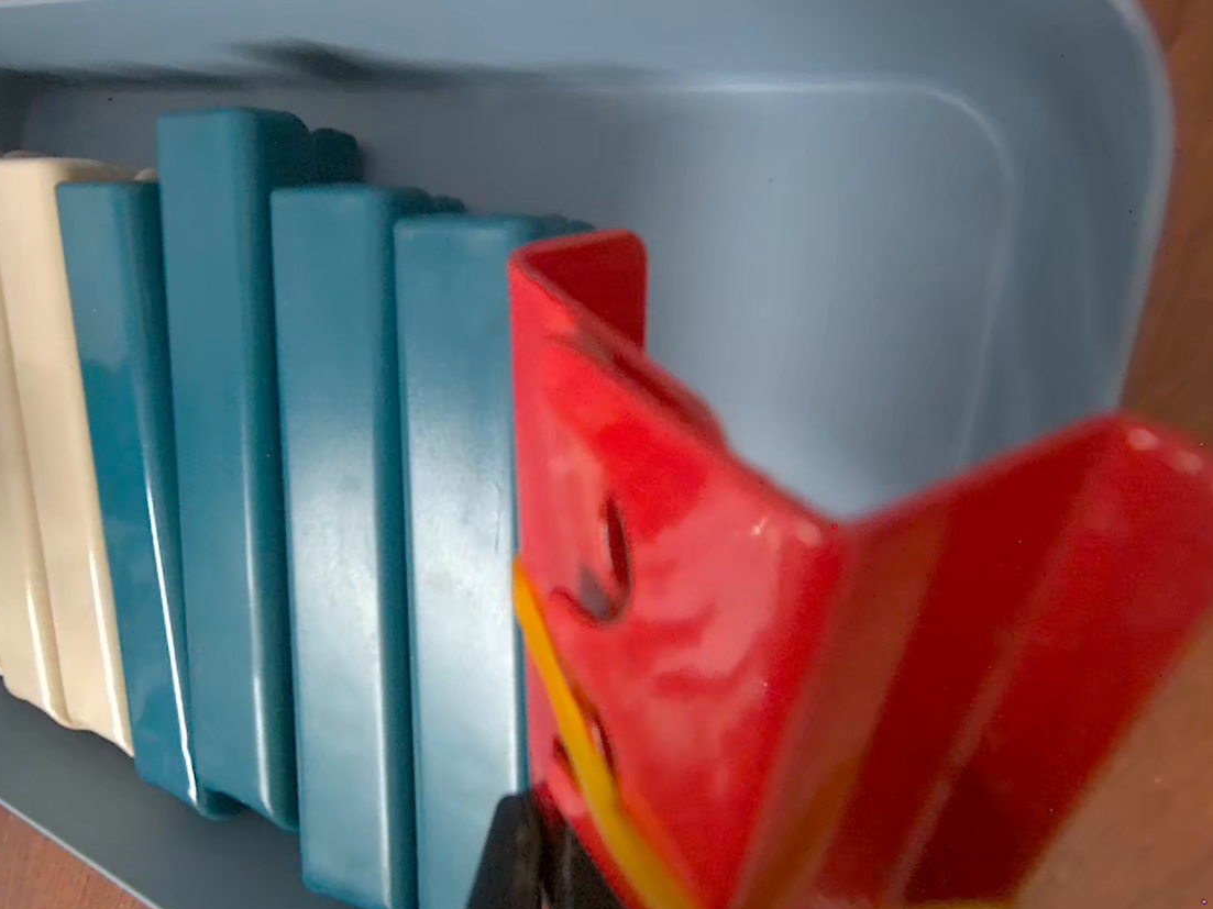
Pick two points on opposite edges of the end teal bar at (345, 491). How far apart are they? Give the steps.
True span ≈ 13.2 cm
Edge pixels: (337, 897), (352, 185)
Span in pixels = sqrt((352 - 337)^2 + (897 - 185)^2) = 712 px
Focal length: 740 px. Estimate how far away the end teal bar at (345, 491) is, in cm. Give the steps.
Depth = focal length * true span / span in pixels = 740 * 13.2 / 712 = 13.7 cm
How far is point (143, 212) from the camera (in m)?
0.147
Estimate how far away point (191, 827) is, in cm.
18.8
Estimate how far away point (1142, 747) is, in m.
0.116
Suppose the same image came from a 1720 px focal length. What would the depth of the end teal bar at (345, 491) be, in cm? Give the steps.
Depth = focal length * true span / span in pixels = 1720 * 13.2 / 712 = 31.9 cm
